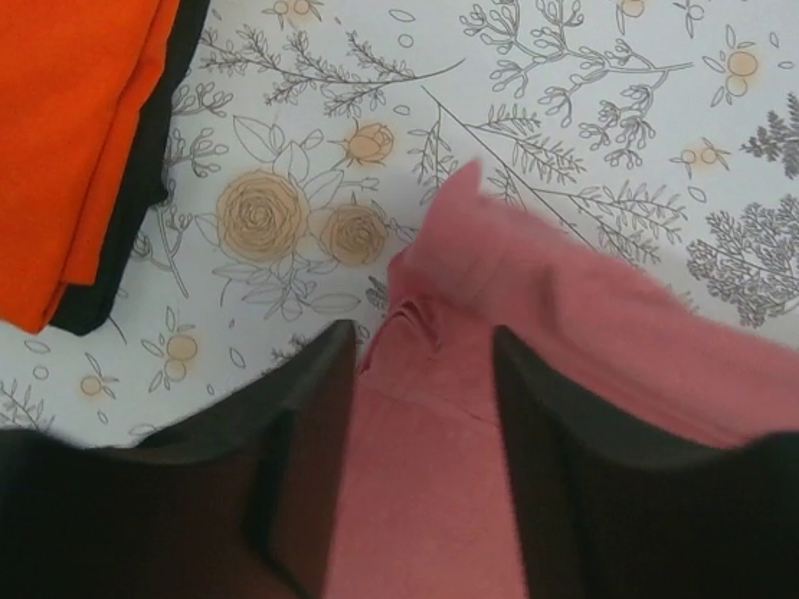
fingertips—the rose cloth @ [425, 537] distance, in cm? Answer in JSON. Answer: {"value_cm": 13.1}
